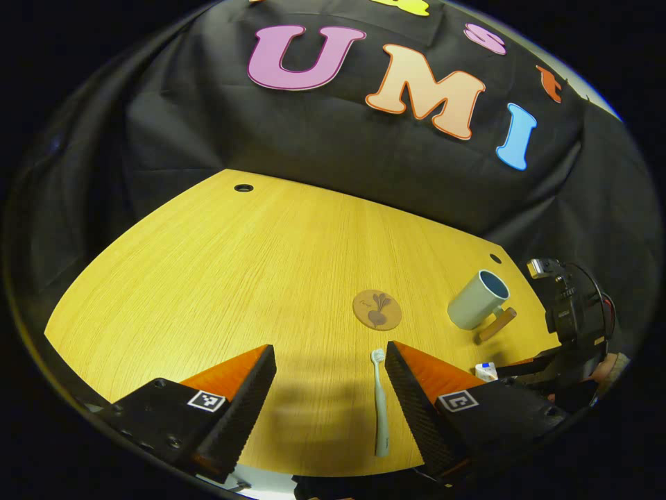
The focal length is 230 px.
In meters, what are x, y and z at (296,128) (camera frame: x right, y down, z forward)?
(-0.104, -0.399, 0.546)

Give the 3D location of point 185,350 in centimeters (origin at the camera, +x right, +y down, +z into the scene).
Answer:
(-16.2, 12.3, 18.0)

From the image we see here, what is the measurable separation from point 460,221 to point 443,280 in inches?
17.62

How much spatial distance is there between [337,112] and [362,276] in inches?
20.05

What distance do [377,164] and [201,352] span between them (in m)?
0.670

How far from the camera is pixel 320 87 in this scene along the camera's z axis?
0.453 m

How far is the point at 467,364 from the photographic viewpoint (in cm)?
25.0

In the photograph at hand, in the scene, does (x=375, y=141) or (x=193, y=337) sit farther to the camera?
(x=375, y=141)

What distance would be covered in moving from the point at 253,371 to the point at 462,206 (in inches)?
32.83

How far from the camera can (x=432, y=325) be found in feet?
1.023

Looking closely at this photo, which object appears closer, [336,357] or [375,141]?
[336,357]

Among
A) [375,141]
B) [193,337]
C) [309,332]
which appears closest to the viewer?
[193,337]

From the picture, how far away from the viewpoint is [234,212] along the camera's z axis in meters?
0.436

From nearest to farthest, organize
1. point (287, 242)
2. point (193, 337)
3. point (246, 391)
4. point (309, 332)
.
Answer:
1. point (246, 391)
2. point (193, 337)
3. point (309, 332)
4. point (287, 242)

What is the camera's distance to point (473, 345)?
28.5 centimetres

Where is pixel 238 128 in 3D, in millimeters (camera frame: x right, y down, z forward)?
(-280, -416, 529)

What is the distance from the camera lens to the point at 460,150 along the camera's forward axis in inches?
22.13

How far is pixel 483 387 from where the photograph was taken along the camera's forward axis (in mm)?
62

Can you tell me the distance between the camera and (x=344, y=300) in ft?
1.041

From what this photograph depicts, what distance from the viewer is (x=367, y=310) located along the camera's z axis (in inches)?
12.13

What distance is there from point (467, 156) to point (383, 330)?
671 mm

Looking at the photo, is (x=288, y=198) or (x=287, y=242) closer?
(x=287, y=242)

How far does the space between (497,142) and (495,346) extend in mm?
715
